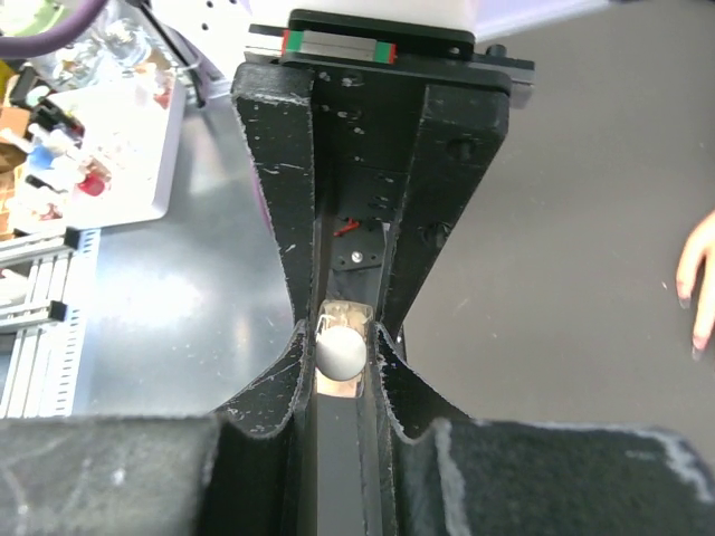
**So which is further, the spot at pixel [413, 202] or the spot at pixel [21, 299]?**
the spot at pixel [21, 299]

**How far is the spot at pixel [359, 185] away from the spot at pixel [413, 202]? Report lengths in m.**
0.04 m

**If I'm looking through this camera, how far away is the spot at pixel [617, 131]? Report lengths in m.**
0.54 m

